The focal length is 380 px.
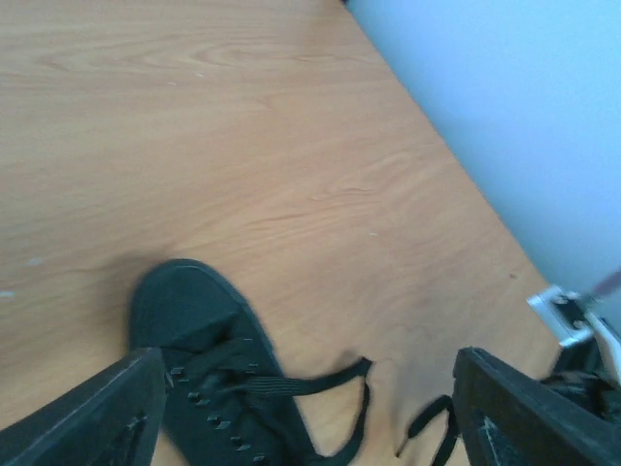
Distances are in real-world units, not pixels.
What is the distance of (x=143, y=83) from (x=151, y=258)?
0.587 feet

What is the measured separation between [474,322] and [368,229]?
16.6 centimetres

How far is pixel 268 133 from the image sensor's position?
0.404 metres

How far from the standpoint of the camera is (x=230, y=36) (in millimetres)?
450

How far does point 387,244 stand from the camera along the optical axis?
418mm

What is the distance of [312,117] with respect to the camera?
0.457 m

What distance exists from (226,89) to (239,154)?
86 mm

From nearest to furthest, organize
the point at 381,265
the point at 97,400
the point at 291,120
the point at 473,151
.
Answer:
1. the point at 97,400
2. the point at 381,265
3. the point at 291,120
4. the point at 473,151

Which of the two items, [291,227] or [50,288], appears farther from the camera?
[291,227]

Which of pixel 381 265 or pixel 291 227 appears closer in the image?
pixel 291 227

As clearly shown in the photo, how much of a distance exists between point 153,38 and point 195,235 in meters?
0.226

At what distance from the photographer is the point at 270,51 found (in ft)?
1.561

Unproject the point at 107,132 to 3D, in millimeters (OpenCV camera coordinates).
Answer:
(-163, -84, 308)

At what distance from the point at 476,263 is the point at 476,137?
25.6 cm

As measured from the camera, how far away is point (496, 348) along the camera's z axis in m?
0.430

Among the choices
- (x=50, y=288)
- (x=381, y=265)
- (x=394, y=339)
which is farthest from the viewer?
(x=381, y=265)

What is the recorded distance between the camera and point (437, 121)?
67.0 cm

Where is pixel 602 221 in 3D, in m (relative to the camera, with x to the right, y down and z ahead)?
(0.432, -0.019, 0.549)

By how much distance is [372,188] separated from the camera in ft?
1.477

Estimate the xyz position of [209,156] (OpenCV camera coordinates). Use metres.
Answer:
(-0.090, -0.072, 0.350)

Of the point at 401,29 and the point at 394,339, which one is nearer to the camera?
the point at 394,339

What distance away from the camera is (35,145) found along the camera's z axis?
27.4 cm

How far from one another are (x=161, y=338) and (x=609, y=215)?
2.029ft
